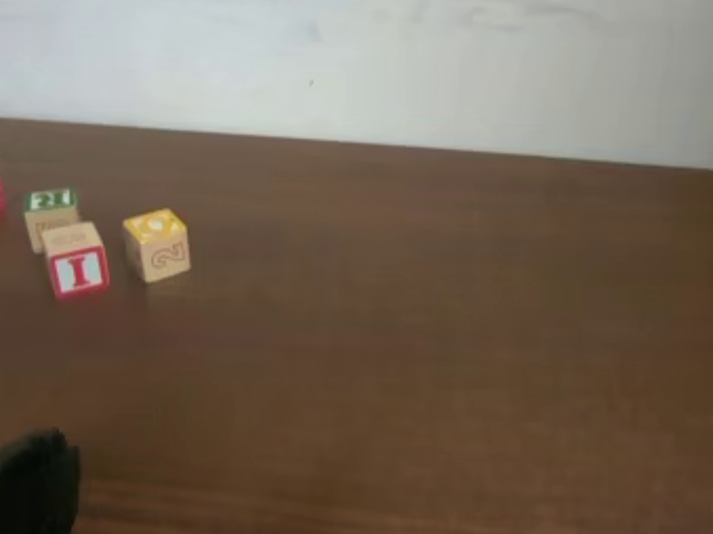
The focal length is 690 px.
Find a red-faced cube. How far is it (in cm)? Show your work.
Position in the image: (76, 253)
Opposite edges: (69, 225), (83, 292)
Size in pixels = √((83 - 69)² + (292 - 225)²) = 68 px
Physical size ≈ 4.1 cm
Distance = focal length · physical size / size in pixels = 690 · 4.1 / 68 = 41.6 cm
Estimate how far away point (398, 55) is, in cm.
59.6
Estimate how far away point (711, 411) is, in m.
0.36
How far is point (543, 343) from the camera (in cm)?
39.5
